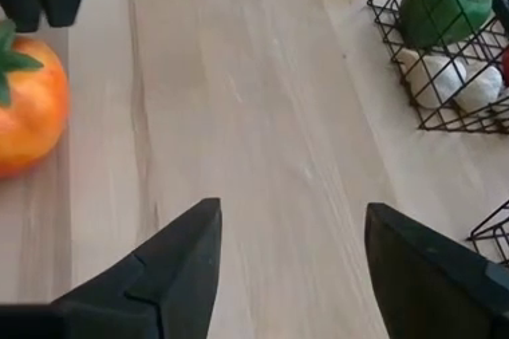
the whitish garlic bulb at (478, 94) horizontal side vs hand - Right.
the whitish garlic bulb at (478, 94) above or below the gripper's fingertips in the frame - Above.
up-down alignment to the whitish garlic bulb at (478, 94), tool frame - Down by 4.1 cm.
